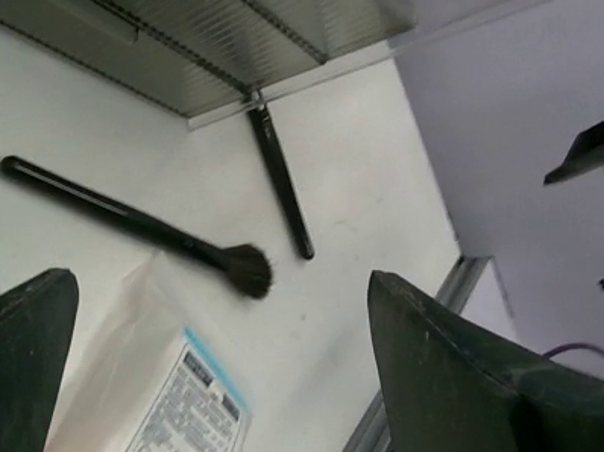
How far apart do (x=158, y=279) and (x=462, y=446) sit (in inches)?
10.26

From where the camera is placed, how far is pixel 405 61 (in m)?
0.749

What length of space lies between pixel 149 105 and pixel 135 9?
0.297 ft

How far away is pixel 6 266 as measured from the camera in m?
0.260

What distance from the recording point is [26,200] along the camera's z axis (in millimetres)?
273

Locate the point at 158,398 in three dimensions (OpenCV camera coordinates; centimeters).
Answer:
(-6.7, 8.0, 27.2)

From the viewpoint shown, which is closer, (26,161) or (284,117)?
(26,161)

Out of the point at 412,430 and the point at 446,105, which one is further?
the point at 446,105

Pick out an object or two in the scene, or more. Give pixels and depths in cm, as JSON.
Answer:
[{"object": "thin black brush", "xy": [138, 229], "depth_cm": 31.9}]

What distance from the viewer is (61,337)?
0.134 meters

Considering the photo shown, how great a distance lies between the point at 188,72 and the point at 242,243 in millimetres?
128

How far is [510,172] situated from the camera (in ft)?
2.471

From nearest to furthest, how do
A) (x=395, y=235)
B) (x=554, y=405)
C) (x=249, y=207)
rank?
(x=554, y=405)
(x=249, y=207)
(x=395, y=235)

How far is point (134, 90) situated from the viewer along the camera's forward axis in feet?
1.112

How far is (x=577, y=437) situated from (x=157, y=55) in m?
0.286

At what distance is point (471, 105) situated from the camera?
738 millimetres

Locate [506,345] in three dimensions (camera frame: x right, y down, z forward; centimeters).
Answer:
(3.2, 1.9, 9.9)

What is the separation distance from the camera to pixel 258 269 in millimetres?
390
